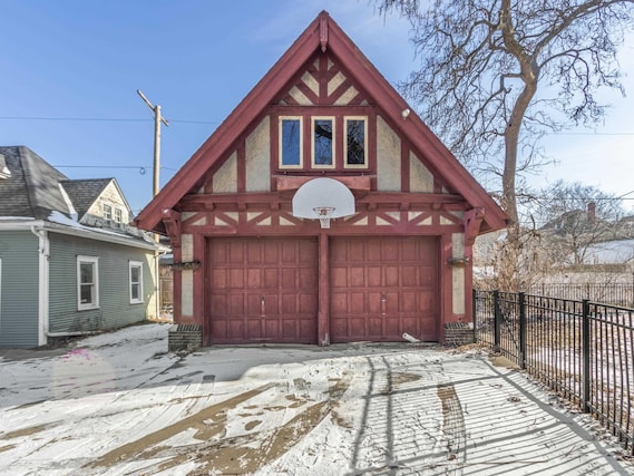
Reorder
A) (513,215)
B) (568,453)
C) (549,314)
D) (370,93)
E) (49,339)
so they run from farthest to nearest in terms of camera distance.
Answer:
(513,215)
(49,339)
(370,93)
(549,314)
(568,453)

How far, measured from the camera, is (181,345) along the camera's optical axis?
792 centimetres

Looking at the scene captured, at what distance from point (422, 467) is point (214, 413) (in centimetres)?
252

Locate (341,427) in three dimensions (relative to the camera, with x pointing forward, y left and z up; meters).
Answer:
(4.05, -0.26, -2.03)

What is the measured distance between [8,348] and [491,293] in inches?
449

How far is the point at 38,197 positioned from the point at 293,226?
7.90 meters

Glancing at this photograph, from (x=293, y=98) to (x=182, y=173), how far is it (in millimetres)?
2828

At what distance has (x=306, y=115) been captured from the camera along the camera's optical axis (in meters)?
8.14

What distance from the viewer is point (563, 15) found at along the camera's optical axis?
42.4 feet

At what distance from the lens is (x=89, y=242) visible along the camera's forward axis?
11780 millimetres

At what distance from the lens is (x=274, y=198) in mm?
7985

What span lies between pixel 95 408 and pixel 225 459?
2362mm

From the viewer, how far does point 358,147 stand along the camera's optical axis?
323 inches

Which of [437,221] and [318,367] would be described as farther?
[437,221]

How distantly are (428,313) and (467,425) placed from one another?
14.5 ft

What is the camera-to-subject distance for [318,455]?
350 centimetres

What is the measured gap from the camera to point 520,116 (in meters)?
15.2

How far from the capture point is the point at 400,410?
445cm

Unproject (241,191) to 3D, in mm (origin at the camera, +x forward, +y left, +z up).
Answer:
(8088, 1600, 994)

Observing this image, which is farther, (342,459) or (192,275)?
(192,275)

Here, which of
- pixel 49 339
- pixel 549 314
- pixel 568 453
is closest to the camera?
pixel 568 453

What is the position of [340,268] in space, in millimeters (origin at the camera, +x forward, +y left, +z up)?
(8387, -522, -663)

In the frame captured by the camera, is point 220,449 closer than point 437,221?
Yes
